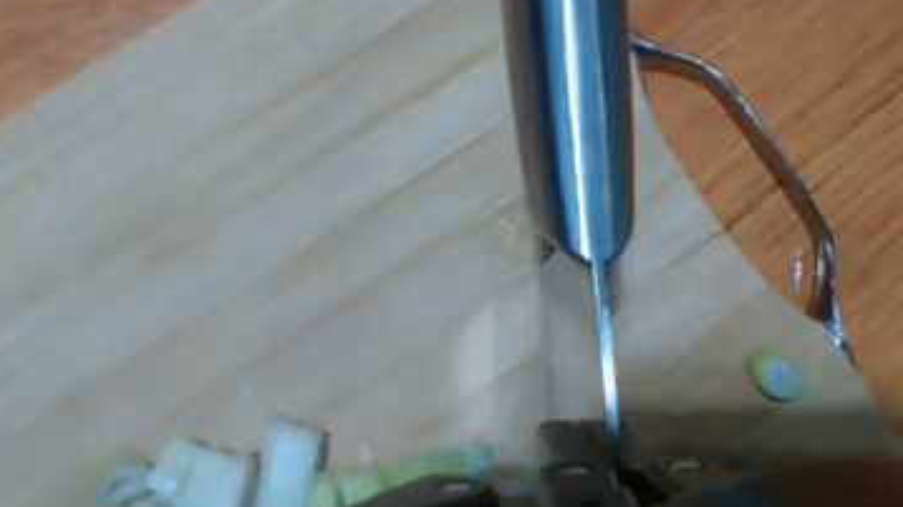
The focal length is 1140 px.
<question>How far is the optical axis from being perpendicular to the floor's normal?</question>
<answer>Around 86 degrees</answer>
